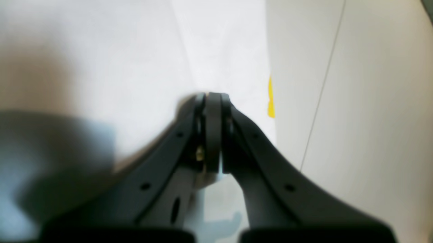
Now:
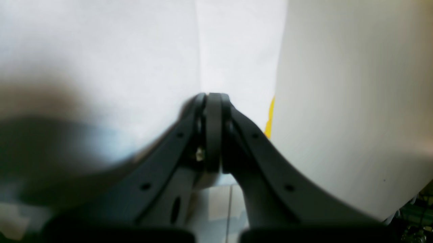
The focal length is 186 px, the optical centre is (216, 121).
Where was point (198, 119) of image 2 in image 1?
on the gripper
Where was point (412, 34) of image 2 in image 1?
[407, 170]
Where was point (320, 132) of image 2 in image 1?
out of view
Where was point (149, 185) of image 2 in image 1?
on the gripper
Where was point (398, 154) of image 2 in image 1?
out of view
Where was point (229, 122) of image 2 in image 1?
on the gripper
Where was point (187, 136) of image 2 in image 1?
on the gripper
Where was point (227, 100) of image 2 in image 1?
on the gripper
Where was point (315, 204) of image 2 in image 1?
on the gripper
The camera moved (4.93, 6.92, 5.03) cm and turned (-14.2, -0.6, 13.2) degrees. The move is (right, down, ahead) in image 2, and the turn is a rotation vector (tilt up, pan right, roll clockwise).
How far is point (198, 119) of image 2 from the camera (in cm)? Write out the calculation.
In image 1: it moves with the camera, so can't triangulate
Depth by eye ≈ 9.4 cm
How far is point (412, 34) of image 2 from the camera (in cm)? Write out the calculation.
In image 1: (407, 170)
Lens distortion: too large to triangulate
Depth by eye ≈ 31.4 cm
